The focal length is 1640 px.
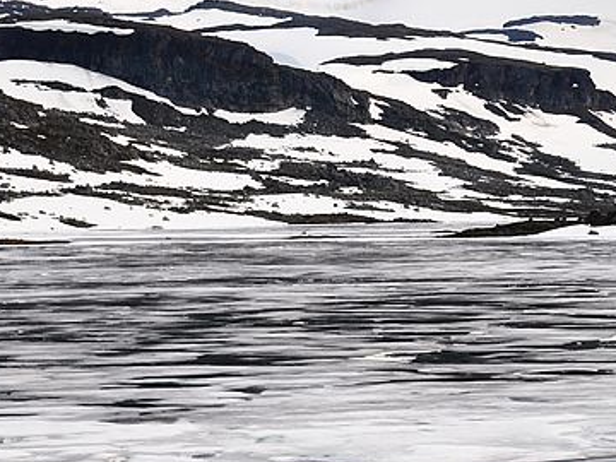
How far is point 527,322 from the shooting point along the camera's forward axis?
3893 centimetres

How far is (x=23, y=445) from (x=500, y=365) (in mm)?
11439

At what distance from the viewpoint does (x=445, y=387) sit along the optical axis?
25762 mm

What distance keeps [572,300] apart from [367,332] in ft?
41.0

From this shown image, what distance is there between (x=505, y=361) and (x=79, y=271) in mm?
37823

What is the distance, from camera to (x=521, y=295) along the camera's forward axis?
4953cm

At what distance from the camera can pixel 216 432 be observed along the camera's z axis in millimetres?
21036

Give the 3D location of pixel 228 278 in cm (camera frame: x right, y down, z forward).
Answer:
(-287, 170, 5900)

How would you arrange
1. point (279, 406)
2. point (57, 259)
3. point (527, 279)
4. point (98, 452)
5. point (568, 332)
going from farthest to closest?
point (57, 259), point (527, 279), point (568, 332), point (279, 406), point (98, 452)

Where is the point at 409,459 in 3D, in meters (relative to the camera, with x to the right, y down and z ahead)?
(1.18, 2.66, 19.07)

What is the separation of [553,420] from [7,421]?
737 cm

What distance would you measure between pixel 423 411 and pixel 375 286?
104ft

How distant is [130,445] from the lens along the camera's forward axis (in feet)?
65.6

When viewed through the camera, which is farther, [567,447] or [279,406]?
[279,406]

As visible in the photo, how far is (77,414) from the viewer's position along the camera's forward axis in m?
22.8

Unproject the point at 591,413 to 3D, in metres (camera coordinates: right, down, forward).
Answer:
(3.90, 2.52, 22.75)

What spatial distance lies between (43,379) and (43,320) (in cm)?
1293

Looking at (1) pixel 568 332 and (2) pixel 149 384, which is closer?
(2) pixel 149 384

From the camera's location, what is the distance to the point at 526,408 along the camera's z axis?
23.4m

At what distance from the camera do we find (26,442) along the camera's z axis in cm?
2023

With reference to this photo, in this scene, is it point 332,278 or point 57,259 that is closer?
point 332,278

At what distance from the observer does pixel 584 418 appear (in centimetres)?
2229

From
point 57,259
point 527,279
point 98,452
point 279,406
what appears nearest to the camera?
point 98,452
